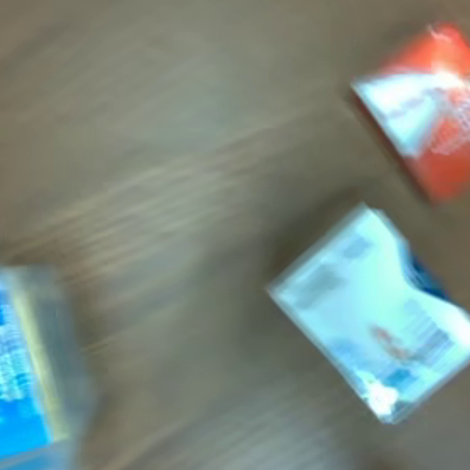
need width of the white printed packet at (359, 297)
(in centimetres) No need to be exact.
approx. 8cm
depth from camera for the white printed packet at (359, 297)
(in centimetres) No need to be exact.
approx. 33cm
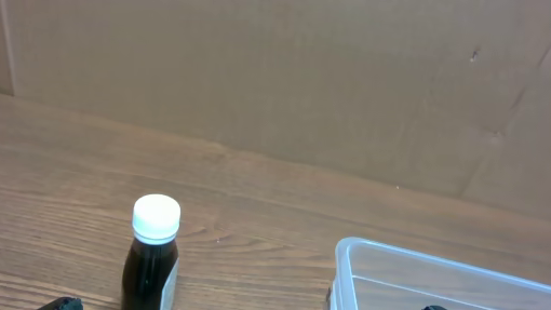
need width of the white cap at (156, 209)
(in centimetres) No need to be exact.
approx. 3cm
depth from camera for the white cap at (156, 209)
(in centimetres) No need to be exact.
approx. 22cm
